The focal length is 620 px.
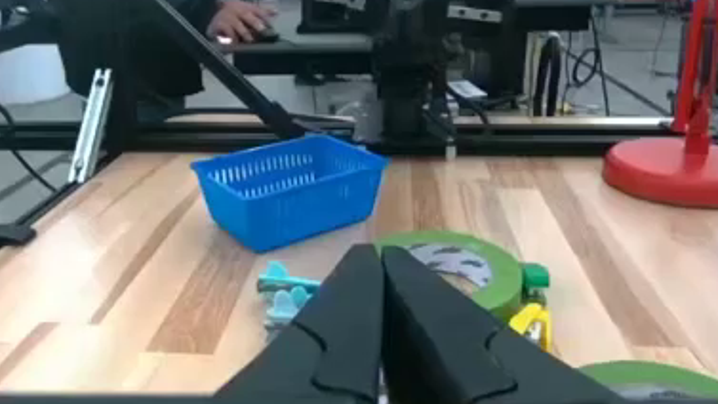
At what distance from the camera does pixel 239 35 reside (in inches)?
46.10

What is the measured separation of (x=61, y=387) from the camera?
1.197 ft

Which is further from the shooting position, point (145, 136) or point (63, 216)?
point (145, 136)

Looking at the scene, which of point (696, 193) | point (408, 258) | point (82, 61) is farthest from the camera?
point (82, 61)

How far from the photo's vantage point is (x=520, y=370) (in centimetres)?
6.5

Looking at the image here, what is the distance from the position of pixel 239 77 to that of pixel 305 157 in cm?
17.2

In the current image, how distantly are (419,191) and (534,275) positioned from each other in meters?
0.220

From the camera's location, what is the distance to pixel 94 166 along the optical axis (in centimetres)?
70.8

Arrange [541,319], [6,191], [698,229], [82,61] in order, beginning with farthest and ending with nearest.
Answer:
1. [6,191]
2. [82,61]
3. [698,229]
4. [541,319]

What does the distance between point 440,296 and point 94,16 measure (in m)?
0.746

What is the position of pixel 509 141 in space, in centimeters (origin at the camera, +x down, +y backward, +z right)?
(-7.3, -75.2, 17.9)

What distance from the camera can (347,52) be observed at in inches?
45.59

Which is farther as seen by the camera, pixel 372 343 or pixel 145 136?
pixel 145 136

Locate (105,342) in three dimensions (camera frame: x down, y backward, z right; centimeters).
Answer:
(9.3, -40.7, -16.9)

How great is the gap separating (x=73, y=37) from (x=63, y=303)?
0.437m

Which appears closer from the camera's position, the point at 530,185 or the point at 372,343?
the point at 372,343

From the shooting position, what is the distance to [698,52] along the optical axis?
24.06 inches

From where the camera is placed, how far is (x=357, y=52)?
115.9 centimetres

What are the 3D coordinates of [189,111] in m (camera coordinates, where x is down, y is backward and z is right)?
(-0.137, -0.915, -0.257)

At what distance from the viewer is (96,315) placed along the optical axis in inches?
17.11

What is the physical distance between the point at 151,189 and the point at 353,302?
0.619 meters

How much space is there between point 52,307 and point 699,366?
17.11 inches

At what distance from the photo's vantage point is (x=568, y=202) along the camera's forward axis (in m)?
0.624
